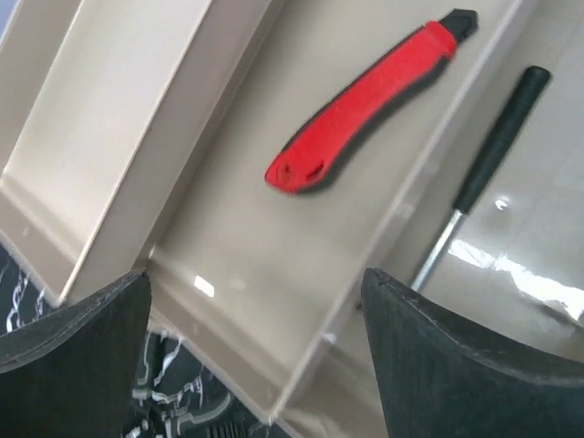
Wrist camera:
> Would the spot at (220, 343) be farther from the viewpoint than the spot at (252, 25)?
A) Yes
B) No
A)
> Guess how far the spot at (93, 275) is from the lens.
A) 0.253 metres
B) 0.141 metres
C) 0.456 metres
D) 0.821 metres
A)
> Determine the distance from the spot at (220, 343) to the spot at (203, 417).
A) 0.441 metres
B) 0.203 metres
B)
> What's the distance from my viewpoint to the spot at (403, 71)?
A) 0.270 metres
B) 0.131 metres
A)
